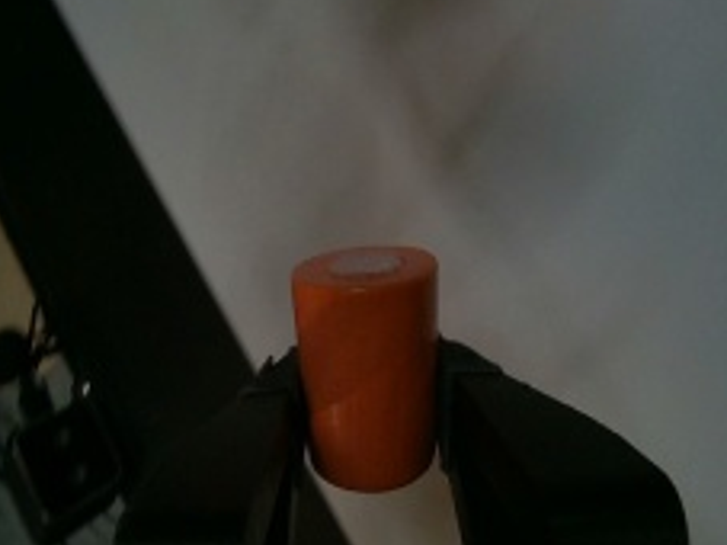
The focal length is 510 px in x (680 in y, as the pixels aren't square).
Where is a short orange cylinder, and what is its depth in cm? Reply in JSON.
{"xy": [366, 363], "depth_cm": 10.0}
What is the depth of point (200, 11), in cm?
22.3
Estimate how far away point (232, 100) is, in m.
0.221
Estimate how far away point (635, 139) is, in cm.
15.5
